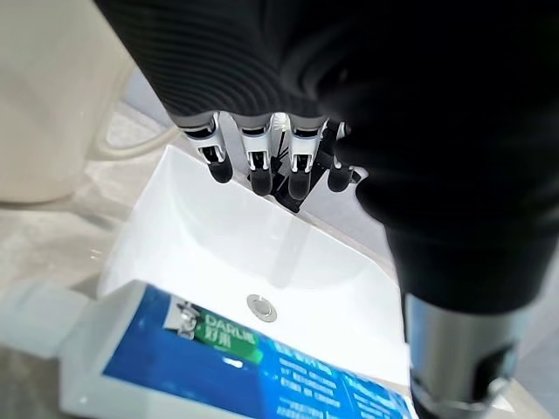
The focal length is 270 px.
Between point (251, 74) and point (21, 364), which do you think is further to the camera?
point (21, 364)

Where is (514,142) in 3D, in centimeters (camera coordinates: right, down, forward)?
(4.4, -1.6, 5.3)

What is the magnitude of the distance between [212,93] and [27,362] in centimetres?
15.0

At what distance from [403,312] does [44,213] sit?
196 millimetres

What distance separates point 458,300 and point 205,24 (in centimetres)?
8.9

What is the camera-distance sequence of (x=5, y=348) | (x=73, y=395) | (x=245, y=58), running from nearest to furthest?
(x=245, y=58), (x=73, y=395), (x=5, y=348)

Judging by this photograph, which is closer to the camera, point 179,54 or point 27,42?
point 179,54

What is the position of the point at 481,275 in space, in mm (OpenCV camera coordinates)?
(45, 11, 63)

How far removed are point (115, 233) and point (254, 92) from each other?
5.94 inches

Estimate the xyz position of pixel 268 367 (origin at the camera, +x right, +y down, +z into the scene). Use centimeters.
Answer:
(-0.6, 5.3, 10.3)

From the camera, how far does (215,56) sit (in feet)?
0.222

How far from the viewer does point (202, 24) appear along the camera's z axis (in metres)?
0.061

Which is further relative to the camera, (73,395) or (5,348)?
(5,348)

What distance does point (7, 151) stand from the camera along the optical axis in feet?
0.460

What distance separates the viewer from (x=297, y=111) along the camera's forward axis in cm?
8.4

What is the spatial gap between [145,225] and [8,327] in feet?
0.294

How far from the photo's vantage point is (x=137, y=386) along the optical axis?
3.89 inches

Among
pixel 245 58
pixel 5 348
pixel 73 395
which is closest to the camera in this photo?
pixel 245 58

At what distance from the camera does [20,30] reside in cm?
15.8

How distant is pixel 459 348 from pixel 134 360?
110 millimetres

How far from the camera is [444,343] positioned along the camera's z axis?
0.265 ft

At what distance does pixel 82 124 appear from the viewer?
0.168 m

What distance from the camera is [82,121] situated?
0.167 meters
